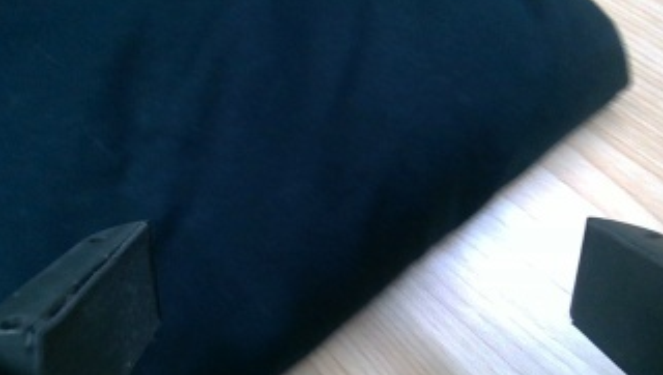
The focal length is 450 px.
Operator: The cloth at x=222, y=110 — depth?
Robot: I'd say 0.131 meters.
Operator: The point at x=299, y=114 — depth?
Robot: I'd say 0.128 meters.
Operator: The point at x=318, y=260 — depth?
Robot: I'd say 0.115 meters.
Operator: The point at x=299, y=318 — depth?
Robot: I'd say 0.113 meters.
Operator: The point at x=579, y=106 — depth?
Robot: I'd say 0.144 meters.
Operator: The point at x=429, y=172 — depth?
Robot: I'd say 0.124 meters.
